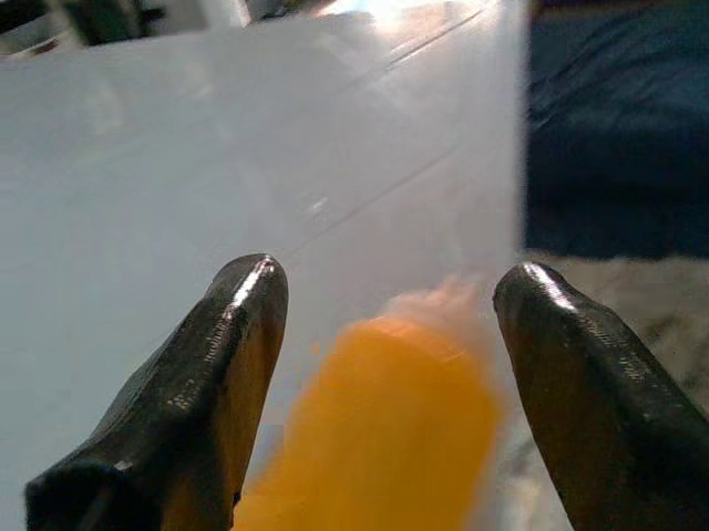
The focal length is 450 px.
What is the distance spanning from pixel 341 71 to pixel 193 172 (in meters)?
0.138

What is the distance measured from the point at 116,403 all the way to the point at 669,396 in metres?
0.075

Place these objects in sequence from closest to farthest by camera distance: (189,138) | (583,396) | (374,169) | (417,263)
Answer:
(583,396), (417,263), (374,169), (189,138)

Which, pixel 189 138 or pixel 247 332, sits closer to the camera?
pixel 247 332

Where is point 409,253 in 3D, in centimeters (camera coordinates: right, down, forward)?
(2.4, -0.3, 19.3)

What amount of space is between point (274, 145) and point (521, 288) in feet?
0.741

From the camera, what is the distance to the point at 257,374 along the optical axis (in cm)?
7.9

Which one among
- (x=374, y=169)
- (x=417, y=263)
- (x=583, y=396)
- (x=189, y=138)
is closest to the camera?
(x=583, y=396)

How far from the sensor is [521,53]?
297 mm

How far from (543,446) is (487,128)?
20.2 cm

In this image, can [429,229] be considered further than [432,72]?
No

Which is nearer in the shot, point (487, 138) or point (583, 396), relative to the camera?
point (583, 396)

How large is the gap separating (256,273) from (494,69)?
0.261m

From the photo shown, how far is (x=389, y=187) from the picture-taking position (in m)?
0.230

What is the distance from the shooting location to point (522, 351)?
9.0cm

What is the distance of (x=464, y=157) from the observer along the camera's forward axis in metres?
0.234

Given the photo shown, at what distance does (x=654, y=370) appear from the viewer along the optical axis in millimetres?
64

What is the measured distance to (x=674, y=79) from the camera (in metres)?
0.954

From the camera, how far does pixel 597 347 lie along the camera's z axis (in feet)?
0.222

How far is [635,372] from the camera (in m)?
0.063

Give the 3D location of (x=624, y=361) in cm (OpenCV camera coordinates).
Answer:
(4.0, 1.5, 6.5)

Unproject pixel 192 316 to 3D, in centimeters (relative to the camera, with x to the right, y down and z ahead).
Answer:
(-2.7, 0.9, 7.4)
